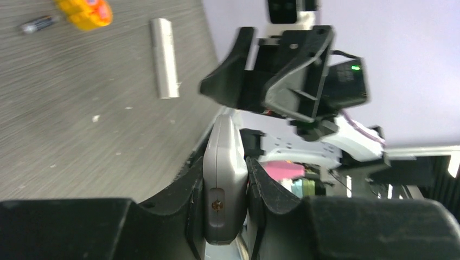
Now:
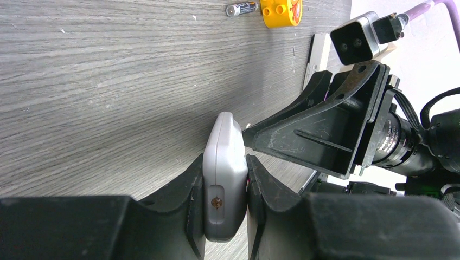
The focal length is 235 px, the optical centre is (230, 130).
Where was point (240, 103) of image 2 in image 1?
[78, 101]
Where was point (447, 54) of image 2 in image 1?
hidden
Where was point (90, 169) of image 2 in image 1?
out of view
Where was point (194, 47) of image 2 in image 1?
out of view
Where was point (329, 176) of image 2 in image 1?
hidden
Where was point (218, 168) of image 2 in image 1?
moved
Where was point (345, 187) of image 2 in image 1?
hidden
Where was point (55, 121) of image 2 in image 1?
out of view
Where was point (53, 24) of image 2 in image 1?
out of view
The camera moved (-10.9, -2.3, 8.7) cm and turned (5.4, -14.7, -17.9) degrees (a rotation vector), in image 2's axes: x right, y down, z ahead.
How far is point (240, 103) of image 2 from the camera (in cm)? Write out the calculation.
In image 1: (78, 101)
Lens distortion: small
Corrected for the turn = (78, 101) rotated by (-5.4, 14.7, 17.9) degrees = (164, 94)
Parallax in x = 164 - 240 = -76 px
Pixels from centre = 164 - 230 = -66 px
Depth = (focal length · move right - pixels from centre · move ahead) / parallax = (235 · (-10.9) - (-66) · 8.7) / (-76) = (-2561.5 - (-574.2)) / (-76) = -1987.3 / (-76) = 26.1 cm
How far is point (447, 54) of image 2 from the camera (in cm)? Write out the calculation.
In image 1: hidden, so can't triangulate
Estimated depth ≈ 54.3 cm
